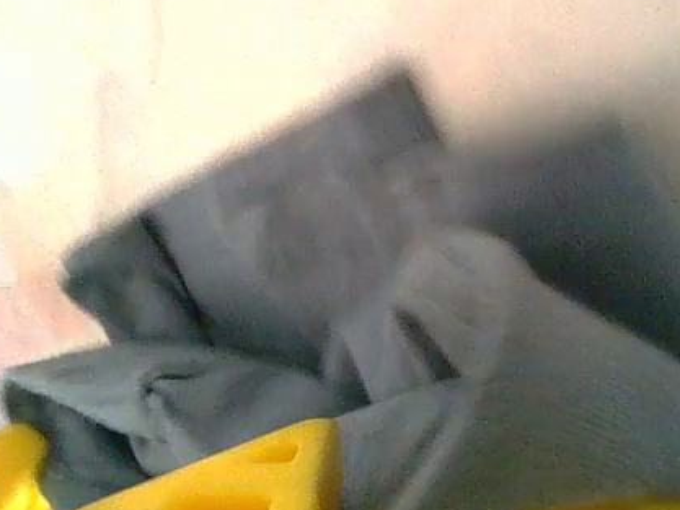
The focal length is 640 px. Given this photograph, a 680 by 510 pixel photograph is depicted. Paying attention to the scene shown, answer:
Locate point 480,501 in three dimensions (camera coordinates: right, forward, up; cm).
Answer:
(1.5, 7.0, -2.6)

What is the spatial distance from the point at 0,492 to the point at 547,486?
0.221 metres

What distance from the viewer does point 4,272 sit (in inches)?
17.72

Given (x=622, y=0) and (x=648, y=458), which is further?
(x=622, y=0)

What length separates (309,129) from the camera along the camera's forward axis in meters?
0.156

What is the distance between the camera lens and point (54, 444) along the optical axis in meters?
0.250

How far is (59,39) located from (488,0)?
0.179m

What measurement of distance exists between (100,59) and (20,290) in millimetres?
273

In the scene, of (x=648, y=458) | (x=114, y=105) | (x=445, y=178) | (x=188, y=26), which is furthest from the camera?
(x=114, y=105)

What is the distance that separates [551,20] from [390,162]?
4.8cm

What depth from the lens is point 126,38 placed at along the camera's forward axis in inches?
7.85

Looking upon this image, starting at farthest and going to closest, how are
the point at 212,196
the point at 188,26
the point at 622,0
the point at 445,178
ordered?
the point at 212,196 > the point at 188,26 > the point at 445,178 > the point at 622,0

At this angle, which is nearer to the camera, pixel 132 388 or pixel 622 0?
pixel 622 0

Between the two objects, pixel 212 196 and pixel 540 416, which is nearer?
pixel 540 416

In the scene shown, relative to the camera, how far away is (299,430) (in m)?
0.088

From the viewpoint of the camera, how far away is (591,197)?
0.345ft

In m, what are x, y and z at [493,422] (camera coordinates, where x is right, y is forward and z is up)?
(0.018, 0.074, -0.019)

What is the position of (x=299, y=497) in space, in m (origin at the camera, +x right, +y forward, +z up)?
(-0.004, 0.071, -0.026)

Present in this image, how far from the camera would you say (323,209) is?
0.520 feet

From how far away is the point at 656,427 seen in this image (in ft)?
0.239

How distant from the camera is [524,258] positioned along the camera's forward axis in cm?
11.7

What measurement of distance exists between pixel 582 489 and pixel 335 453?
0.106ft

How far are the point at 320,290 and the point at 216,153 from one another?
56 millimetres
